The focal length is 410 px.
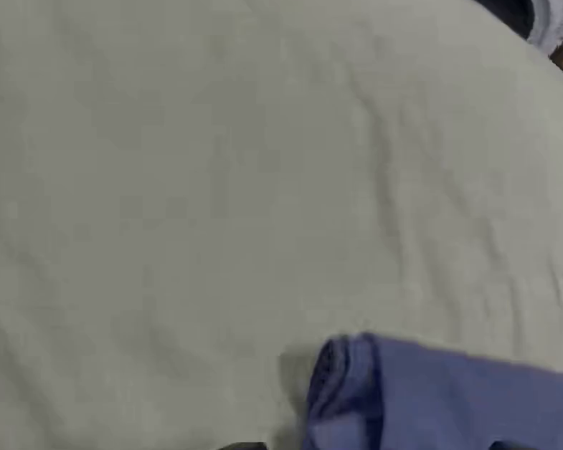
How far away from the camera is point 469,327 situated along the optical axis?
0.619 feet

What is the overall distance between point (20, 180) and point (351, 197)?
0.149 meters

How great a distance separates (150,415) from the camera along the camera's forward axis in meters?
0.114

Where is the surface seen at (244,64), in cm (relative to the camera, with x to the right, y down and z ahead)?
(-2.4, -9.1, 22.4)

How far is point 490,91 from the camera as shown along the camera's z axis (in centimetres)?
40.6

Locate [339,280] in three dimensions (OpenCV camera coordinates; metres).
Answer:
(0.024, 0.024, 0.171)

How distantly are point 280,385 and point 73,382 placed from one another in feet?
0.227

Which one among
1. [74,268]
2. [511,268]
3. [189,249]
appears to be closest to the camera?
[74,268]

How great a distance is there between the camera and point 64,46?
0.579ft

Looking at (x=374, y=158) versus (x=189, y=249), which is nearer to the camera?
(x=189, y=249)

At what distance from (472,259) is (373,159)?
83 mm

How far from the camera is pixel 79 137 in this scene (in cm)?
15.5

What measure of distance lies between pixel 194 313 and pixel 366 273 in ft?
0.264

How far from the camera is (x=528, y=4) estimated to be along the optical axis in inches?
46.16

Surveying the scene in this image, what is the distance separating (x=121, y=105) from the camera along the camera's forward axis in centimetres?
17.2

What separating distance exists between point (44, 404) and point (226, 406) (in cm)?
5.8

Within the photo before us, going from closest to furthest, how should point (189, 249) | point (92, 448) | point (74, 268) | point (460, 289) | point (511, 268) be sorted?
point (92, 448) < point (74, 268) < point (189, 249) < point (460, 289) < point (511, 268)

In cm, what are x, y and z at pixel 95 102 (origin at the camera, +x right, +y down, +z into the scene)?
(-8.3, -5.4, 16.7)

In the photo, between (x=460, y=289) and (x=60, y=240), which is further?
(x=460, y=289)

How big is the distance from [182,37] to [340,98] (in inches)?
4.02

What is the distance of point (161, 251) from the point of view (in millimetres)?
145

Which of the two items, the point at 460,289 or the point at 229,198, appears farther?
the point at 460,289

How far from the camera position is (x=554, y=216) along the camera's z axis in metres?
0.309
